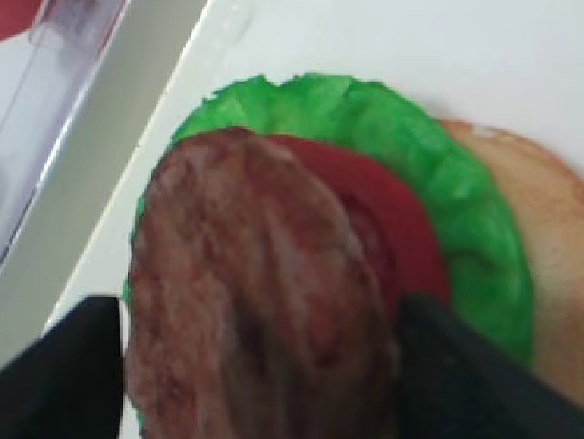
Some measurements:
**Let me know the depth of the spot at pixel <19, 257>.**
23.9 centimetres

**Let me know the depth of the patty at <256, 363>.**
11.0 centimetres

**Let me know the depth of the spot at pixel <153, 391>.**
12.9 centimetres

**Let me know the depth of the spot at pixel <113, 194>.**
24.5 centimetres

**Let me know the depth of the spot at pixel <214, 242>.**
11.6 centimetres

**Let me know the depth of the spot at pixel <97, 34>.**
24.4 centimetres

